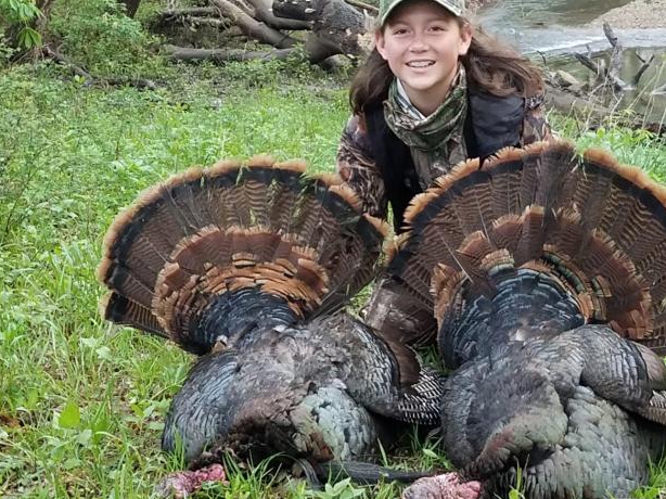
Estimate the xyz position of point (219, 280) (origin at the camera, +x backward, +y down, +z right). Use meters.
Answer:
(-3.25, 0.10, -0.36)

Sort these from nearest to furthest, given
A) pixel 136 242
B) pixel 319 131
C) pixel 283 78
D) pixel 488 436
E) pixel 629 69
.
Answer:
pixel 488 436
pixel 136 242
pixel 319 131
pixel 283 78
pixel 629 69

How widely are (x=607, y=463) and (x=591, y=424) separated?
12cm

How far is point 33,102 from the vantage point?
19.8ft

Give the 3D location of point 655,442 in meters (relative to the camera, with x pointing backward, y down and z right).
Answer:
(-2.81, 0.55, 0.92)

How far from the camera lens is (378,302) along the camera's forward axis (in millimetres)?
3446

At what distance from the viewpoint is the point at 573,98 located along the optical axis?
9947 mm

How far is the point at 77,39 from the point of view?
33.9ft

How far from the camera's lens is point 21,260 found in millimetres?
4297

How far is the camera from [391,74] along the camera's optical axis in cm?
356

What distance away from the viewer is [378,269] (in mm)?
3212

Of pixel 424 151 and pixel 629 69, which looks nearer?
pixel 424 151

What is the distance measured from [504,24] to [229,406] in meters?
16.7

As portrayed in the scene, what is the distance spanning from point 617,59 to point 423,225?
9.57 metres

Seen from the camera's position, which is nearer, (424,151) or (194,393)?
(194,393)

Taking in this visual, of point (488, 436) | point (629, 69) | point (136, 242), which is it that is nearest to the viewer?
point (488, 436)

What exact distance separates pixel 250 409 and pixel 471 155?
4.39 ft

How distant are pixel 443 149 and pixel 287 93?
6.58 meters

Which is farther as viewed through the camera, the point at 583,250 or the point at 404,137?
the point at 404,137

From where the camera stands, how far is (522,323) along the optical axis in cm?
290

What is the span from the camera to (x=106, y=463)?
9.92 ft

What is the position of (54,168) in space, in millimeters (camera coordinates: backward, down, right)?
(-5265, -423, -1445)

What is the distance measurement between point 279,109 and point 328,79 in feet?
9.22
